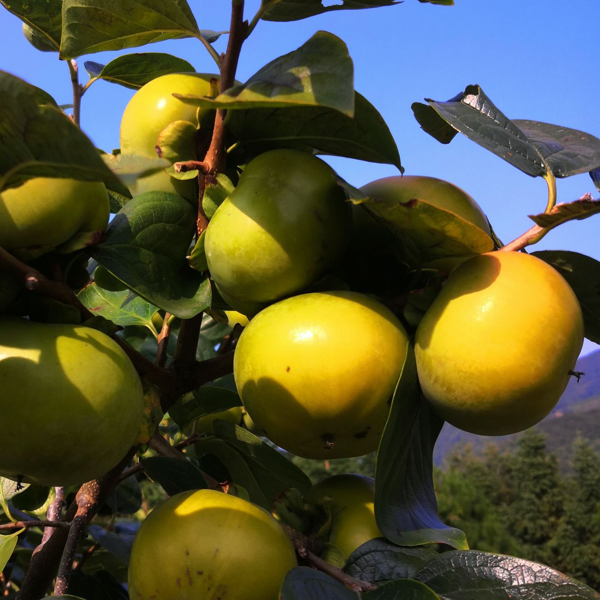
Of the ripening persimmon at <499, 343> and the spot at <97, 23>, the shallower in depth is the ripening persimmon at <499, 343>.
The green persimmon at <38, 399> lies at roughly 0.332m from the camera.
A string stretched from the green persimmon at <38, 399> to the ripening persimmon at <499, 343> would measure 0.172m.
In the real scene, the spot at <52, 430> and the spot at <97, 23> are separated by 0.187m, point to point.
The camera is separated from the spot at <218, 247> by 0.395m.
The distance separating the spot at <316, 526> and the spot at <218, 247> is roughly 0.147m.
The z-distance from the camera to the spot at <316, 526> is 0.443m.
